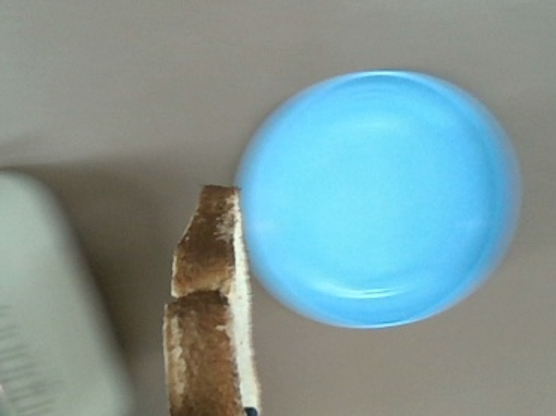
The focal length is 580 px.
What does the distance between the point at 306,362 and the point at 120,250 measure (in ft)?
0.604

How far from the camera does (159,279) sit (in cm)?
47.6

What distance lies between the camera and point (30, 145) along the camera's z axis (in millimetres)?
447

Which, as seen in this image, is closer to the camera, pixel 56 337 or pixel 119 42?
pixel 56 337

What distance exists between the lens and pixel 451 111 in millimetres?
430

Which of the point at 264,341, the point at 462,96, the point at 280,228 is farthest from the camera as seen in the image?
the point at 264,341

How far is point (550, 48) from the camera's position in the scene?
0.433 metres

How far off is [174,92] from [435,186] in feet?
0.693

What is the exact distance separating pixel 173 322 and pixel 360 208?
0.328 meters

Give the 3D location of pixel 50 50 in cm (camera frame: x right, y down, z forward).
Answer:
(-17.0, -11.8, 42.9)

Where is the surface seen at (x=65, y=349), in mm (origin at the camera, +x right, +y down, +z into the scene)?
(-147, 98, 393)

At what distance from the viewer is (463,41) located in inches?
16.99

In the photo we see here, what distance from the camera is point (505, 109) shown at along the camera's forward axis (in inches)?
17.50

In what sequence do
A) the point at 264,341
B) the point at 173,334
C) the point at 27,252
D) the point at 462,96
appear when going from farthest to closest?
the point at 264,341 → the point at 462,96 → the point at 27,252 → the point at 173,334

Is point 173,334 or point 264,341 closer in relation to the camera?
point 173,334

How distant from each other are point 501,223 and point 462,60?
0.126 m

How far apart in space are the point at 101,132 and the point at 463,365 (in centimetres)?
35.8

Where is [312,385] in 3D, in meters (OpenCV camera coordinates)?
(0.030, 0.155, 0.503)

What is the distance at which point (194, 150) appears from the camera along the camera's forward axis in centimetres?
44.9

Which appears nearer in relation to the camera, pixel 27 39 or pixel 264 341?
pixel 27 39

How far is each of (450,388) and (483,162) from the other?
0.661 feet

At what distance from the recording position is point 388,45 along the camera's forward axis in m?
0.432

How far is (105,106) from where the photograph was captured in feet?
1.443
